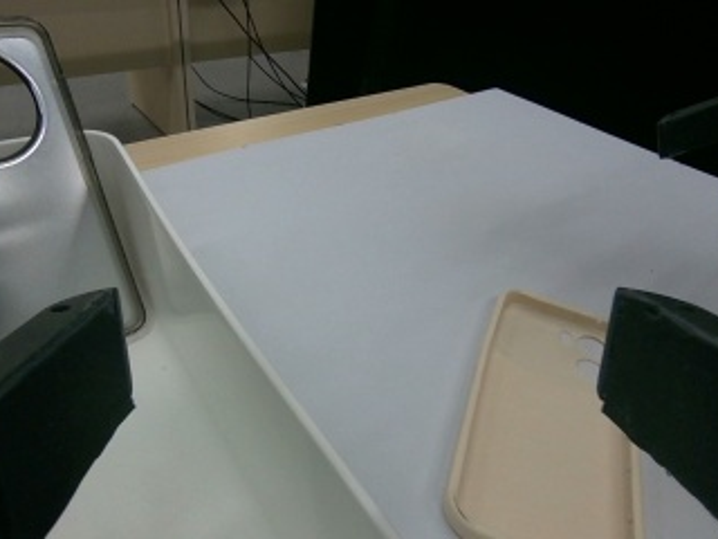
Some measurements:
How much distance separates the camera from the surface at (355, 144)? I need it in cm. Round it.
50

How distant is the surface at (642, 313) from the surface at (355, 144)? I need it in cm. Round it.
43

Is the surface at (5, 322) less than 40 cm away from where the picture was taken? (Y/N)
Y

